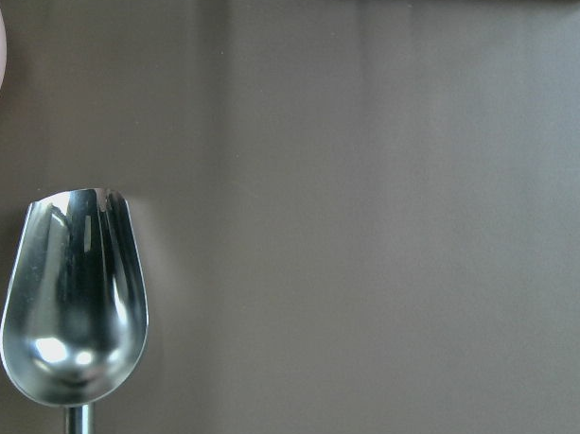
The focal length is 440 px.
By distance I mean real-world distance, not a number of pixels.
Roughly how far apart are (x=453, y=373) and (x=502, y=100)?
21.0 centimetres

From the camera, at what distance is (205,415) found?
1.054 ft

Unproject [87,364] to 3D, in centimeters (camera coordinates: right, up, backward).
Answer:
(-13.5, -9.9, -29.0)

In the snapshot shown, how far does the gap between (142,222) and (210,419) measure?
6.06 inches

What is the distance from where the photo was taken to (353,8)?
334mm

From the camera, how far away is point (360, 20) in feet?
1.095

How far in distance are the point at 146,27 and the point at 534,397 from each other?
0.403 meters

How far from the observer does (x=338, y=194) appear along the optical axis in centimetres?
32.9

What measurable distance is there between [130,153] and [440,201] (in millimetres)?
236

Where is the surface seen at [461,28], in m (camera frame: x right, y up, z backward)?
(0.131, 0.144, -0.336)

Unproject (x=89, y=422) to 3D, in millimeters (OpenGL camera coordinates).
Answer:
(-129, -132, -279)

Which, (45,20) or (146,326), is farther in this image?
(45,20)

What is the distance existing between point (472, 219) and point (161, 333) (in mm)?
248

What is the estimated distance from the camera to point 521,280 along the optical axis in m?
0.331

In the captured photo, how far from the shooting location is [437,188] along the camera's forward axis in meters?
0.332

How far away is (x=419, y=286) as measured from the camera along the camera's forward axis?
1.079 feet

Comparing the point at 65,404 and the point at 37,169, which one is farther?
the point at 37,169

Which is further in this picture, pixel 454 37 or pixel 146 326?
pixel 454 37

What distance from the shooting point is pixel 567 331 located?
0.331 m

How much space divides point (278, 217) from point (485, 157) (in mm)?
164

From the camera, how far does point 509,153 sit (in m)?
0.334
